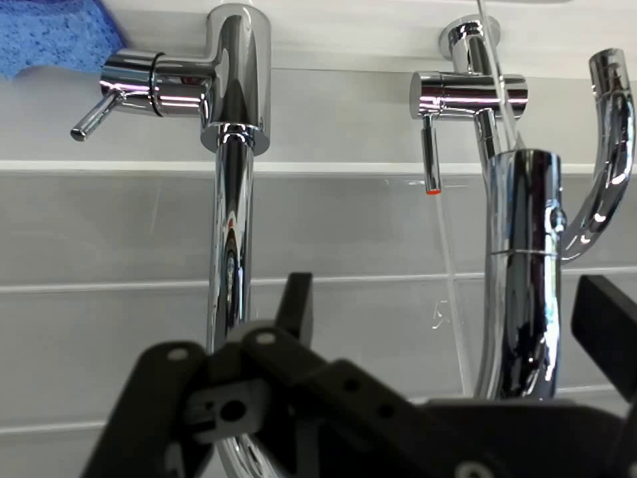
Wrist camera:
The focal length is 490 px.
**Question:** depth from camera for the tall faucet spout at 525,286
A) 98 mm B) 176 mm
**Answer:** B) 176 mm

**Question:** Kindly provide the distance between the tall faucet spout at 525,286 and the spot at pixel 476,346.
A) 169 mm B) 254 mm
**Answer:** B) 254 mm

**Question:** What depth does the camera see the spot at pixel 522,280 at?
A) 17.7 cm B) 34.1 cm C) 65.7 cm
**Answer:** A) 17.7 cm

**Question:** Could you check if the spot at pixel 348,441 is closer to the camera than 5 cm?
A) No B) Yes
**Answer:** A) No

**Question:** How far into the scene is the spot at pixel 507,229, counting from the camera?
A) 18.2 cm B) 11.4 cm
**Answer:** A) 18.2 cm

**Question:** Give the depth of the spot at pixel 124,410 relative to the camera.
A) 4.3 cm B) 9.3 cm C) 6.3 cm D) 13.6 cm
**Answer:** B) 9.3 cm

